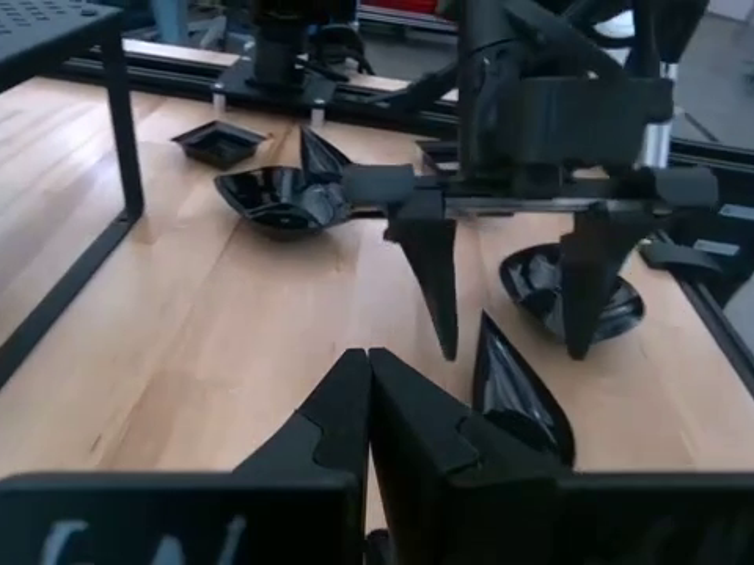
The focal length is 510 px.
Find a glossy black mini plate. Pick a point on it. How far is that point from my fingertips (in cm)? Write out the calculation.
Where the fingertips would meet: at (371, 376), depth ~ 11.0 cm
Glossy black mini plate: at (220, 143), depth ~ 46.6 cm
Ahead = object depth - fingertip depth = 46.6 - 11.0 = 35.6 cm
Right of the fingertips ~ -10.5 cm
Down from the fingertips ~ -15.1 cm
Total distance = sqrt(ahead**2 + right**2 + down**2) = sqrt(35.6**2 + (-10.5)**2 + (-15.1)**2) = 40.1 cm
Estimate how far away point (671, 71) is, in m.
0.479
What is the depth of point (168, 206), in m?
0.390
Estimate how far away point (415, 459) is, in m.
0.071
